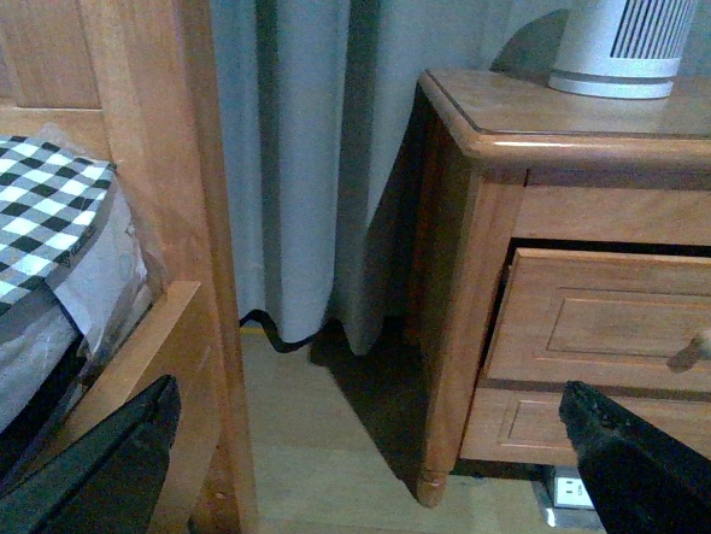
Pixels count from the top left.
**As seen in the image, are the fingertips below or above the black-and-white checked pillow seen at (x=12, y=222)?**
below

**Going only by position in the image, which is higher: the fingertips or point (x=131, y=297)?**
point (x=131, y=297)

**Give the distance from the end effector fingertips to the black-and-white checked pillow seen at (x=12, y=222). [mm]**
225 mm

